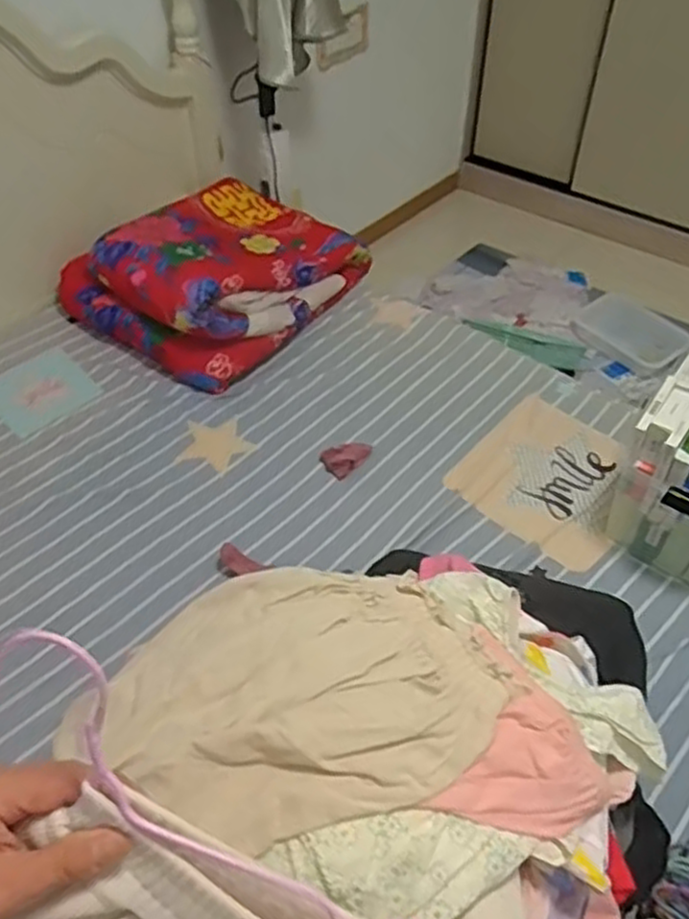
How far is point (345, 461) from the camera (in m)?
1.44
